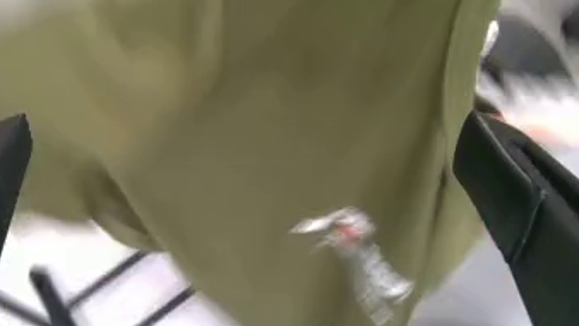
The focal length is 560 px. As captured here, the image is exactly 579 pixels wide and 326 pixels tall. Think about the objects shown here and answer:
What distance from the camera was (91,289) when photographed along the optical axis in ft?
4.00

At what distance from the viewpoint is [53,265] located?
4.119 feet

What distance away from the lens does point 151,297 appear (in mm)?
1214

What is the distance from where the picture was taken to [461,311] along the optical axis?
1.19 metres
